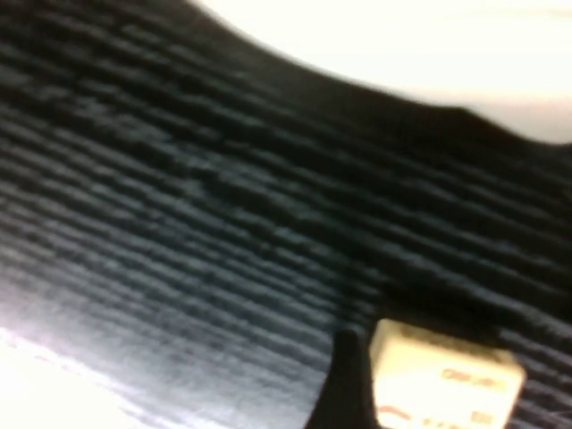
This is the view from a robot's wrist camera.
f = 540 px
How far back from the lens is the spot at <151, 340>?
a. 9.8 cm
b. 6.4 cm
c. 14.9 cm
c. 14.9 cm

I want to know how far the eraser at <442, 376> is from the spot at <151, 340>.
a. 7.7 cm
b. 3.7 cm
a. 7.7 cm

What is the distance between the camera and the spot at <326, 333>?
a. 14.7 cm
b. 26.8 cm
a. 14.7 cm

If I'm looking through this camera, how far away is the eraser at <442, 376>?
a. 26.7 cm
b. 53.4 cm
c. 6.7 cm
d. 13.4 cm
d. 13.4 cm

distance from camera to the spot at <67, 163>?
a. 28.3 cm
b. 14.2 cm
b. 14.2 cm

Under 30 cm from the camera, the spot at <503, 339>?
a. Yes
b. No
a. Yes

